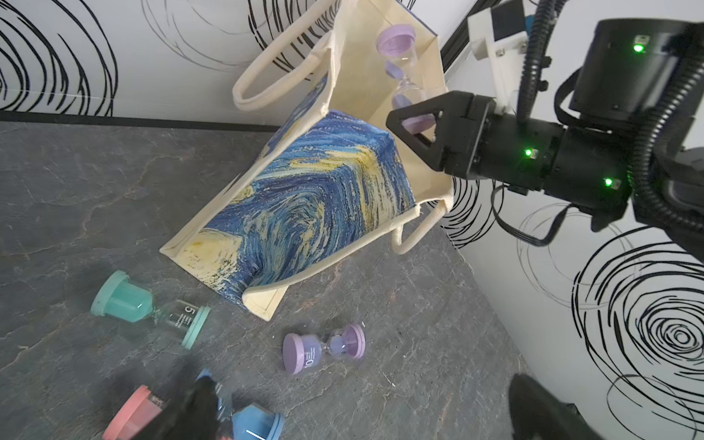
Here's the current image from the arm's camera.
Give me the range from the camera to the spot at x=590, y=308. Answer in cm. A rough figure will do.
60
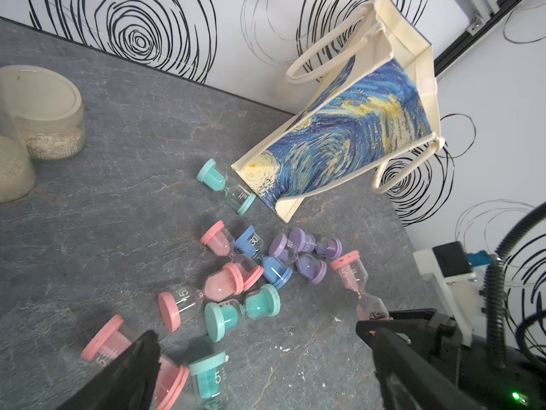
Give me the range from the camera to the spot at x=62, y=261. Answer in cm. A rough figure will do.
25
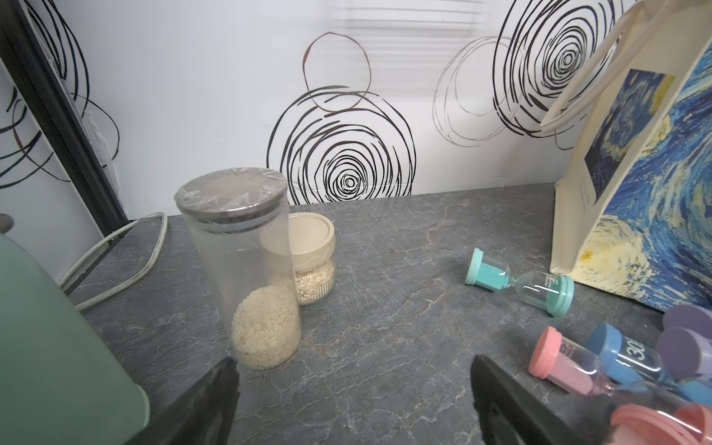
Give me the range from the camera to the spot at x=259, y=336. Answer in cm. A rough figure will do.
21
